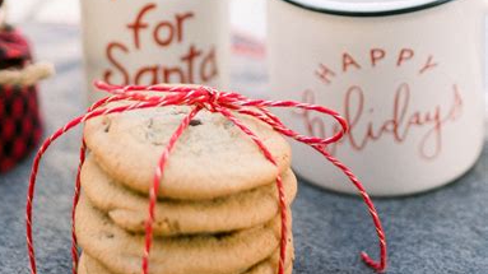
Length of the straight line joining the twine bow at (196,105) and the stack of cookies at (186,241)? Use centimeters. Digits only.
5.8

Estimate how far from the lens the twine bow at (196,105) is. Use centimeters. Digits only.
60.8

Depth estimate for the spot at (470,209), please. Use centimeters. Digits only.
68.4

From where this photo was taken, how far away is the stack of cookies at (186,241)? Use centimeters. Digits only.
57.7

